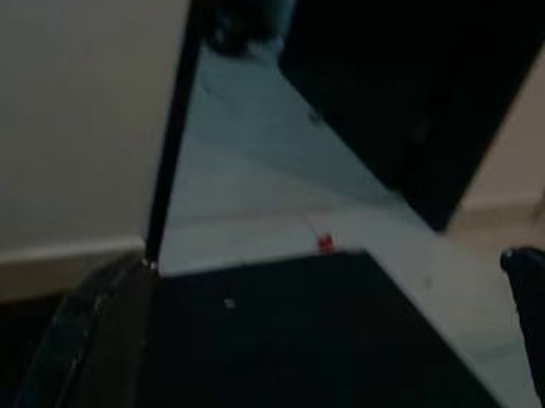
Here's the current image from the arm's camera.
- Quick one: depth of pixel x=541, y=288 in cm? Return JSON.
- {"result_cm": 9.9}
- Please tell me whether pixel x=73, y=343 or pixel x=69, y=42 is farther from the camera. Return JSON.
- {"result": "pixel x=69, y=42"}
- Estimate the camera's range to pixel x=183, y=103. Measure in cm. Return JSON.
- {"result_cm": 92.0}
- From the camera, how far is pixel x=187, y=71 in cm? Return JSON.
- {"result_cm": 89.4}
- Find the depth of pixel x=144, y=22. Measure in cm. Return JSON.
- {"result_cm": 86.4}
